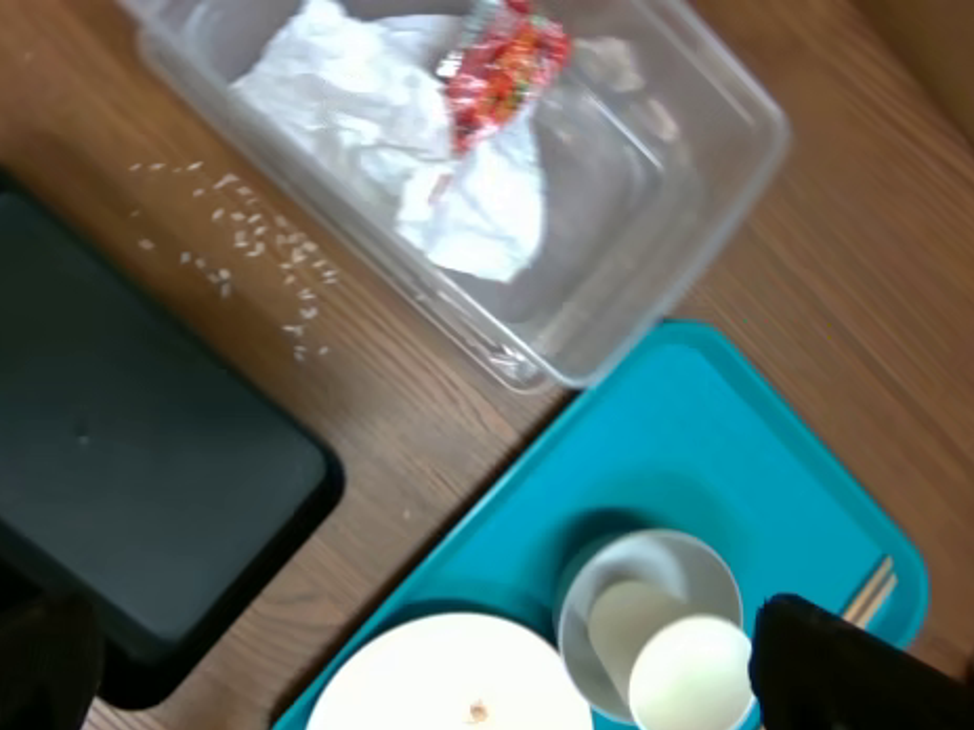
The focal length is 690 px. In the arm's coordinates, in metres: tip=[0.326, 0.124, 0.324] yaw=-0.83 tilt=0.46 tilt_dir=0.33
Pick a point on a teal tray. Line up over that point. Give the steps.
Teal tray: at (676, 449)
Going straight down, the gripper lands at: (324, 411)
Gap right in the image ≈ 0.235 m
Gap up in the image ≈ -0.026 m
Image right, in the arm's axes = (cos(yaw), sin(yaw)) = (cos(-0.83), sin(-0.83)) = (0.675, -0.738)
Image up, in the arm's axes = (-sin(yaw), cos(yaw)) = (0.738, 0.675)
Move = gap right * image right + gap up * image up = 0.235 * (0.675, -0.738) + (-0.026) * (0.738, 0.675) = (0.139, -0.191) m
Target = tip + move = (0.326, 0.124) + (0.139, -0.191) = (0.465, -0.067) m
Length of the move = sqrt(0.139^2 + (-0.191)^2) = 0.236 m
Lined up before the move (within 0.02 m)? 0.236 >= 0.02, so no
